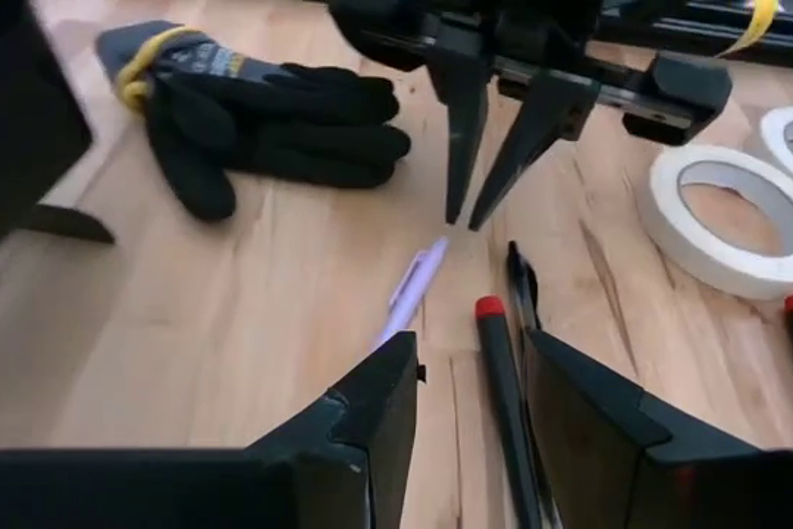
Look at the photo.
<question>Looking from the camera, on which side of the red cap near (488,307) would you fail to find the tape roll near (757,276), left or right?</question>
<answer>left</answer>
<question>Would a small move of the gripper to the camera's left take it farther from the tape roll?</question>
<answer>yes</answer>
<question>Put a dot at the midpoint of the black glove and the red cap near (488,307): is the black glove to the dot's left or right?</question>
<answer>left</answer>
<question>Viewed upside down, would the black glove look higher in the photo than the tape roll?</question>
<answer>no</answer>
